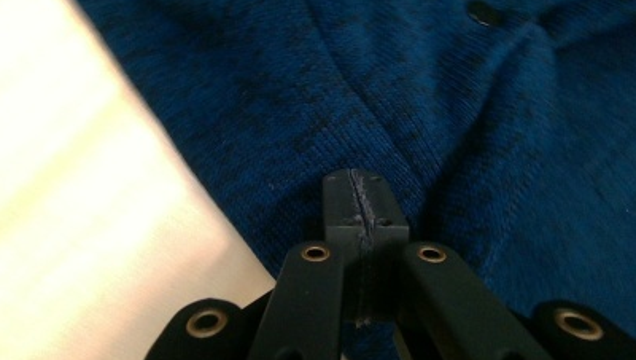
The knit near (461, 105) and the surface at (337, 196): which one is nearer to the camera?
the surface at (337, 196)
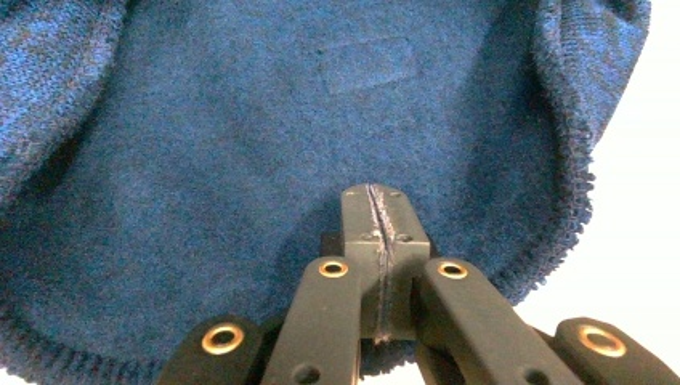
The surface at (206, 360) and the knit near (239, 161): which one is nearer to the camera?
the surface at (206, 360)
